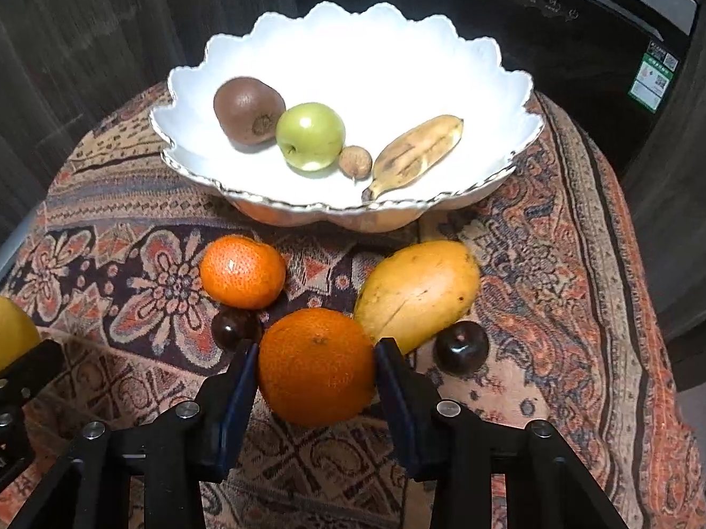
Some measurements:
From this vantage point, how far off is the mandarin in inches?
6.4 in.
From this vantage point, how far off is the banana in inches?
7.8 in.
From this vantage point, how far off is the green apple in inches?
7.8 in.
From this vantage point, how far off is the mango in inches?
5.9 in.
From this vantage point, how far off is the kiwi in inches?
8.5 in.
From this vantage point, how far off is the small brown fruit in inches?
8.2 in.
